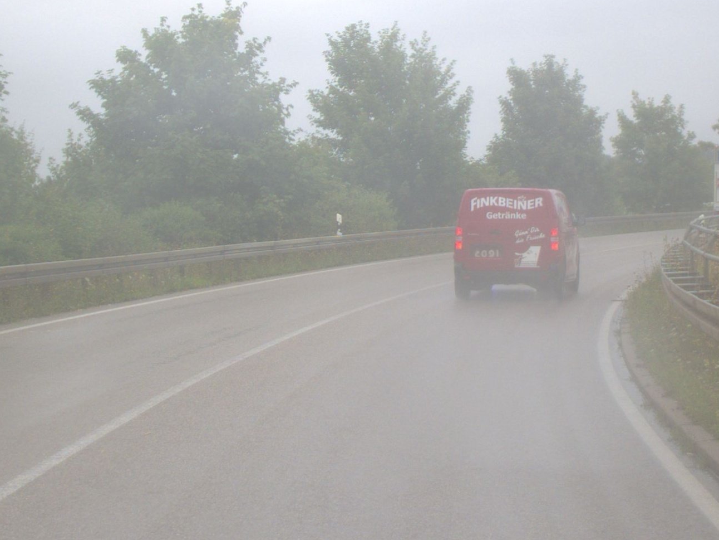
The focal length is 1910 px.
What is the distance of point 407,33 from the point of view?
66932 millimetres

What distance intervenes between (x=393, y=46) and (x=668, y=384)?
51356 millimetres

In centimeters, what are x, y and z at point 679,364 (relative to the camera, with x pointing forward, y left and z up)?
(1720, -287, -84)

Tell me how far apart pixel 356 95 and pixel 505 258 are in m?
38.4

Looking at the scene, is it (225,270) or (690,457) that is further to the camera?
(225,270)

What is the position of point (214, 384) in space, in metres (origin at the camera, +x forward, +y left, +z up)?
(16.87, 1.28, -1.00)

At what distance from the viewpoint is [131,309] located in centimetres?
2841

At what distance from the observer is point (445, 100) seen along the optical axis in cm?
6669

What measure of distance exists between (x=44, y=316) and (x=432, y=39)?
42497 millimetres

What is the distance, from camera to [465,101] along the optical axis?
6891cm

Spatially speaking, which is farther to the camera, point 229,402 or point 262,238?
point 262,238

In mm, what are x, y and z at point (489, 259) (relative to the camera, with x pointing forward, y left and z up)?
(31591, -2160, 161)

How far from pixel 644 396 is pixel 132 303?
587 inches

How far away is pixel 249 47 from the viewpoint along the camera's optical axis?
51.0 meters

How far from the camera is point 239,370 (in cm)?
1828

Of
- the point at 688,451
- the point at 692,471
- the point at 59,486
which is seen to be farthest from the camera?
the point at 688,451

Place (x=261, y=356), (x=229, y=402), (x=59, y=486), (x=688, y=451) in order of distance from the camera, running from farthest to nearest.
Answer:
(x=261, y=356)
(x=229, y=402)
(x=688, y=451)
(x=59, y=486)

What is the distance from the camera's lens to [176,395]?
15.5m

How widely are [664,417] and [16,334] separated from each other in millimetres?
10508

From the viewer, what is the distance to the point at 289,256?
44.9m

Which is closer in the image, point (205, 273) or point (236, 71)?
point (205, 273)

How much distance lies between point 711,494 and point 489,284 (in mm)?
21457

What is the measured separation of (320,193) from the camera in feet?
164
